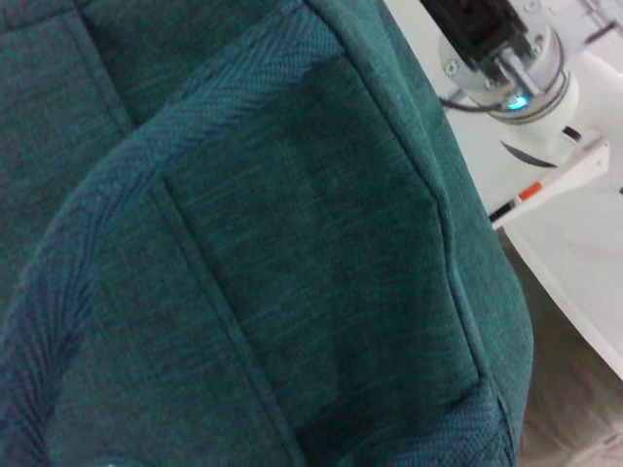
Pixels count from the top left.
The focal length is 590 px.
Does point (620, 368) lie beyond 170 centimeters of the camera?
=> no
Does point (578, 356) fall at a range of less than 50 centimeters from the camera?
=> no
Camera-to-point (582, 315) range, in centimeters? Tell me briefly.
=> I'd say 83.2 centimeters.
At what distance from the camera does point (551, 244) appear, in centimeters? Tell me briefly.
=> Point (551, 244) sits about 91.1 centimeters away.
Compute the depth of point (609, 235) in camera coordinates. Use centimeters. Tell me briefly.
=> 87.4 centimeters.
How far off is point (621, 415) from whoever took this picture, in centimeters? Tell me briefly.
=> The camera is 84.0 centimeters from point (621, 415).
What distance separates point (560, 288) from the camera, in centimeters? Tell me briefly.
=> Maybe 86.7 centimeters.
